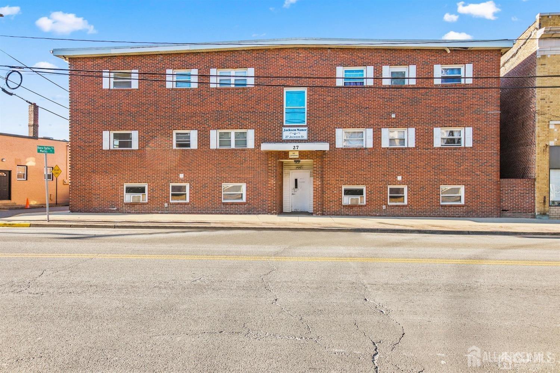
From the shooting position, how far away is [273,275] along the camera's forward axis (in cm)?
607

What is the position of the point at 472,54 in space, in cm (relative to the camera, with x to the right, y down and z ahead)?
(933, -641, 1669)

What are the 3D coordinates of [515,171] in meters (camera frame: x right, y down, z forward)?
(12.34, -0.77, 18.08)

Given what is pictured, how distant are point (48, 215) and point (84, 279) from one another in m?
11.0

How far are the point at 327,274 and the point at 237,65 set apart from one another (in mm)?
13782

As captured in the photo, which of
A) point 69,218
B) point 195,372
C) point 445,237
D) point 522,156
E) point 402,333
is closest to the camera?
point 195,372

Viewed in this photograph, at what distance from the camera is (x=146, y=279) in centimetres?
575

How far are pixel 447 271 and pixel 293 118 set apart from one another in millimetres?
12015

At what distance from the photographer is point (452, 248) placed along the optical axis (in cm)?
887

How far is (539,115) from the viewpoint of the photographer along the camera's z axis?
639 inches

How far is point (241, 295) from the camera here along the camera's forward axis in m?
5.02

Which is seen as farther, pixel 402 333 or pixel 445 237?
pixel 445 237

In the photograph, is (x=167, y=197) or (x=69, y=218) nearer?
(x=69, y=218)

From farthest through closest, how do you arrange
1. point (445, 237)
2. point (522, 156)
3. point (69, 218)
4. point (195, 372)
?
point (522, 156) → point (69, 218) → point (445, 237) → point (195, 372)

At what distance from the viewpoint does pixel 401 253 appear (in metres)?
8.25

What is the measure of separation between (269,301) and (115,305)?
80.8 inches

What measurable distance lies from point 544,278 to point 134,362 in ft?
21.5

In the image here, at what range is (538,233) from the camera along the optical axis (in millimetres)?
12023

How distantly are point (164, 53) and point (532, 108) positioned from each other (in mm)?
18235

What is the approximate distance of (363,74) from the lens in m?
17.1

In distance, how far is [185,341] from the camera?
3596mm

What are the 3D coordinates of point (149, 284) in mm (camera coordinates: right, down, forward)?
(-2076, 1563, 5500)

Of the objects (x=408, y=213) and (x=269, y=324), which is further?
(x=408, y=213)
